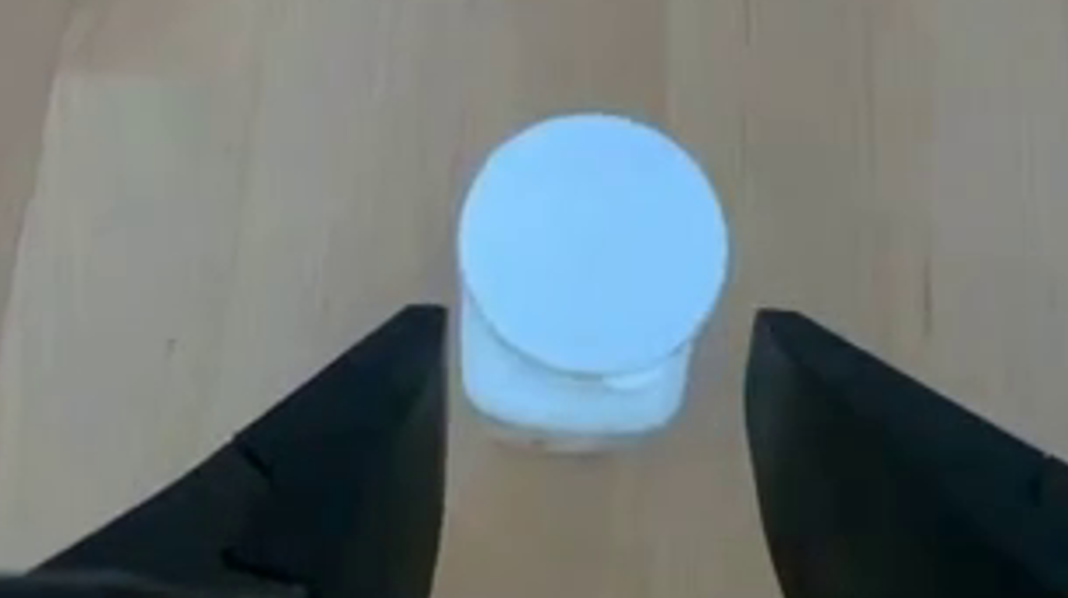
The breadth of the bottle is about 1.5 in.
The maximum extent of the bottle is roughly 2.1 in.
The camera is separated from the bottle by 6.4 in.
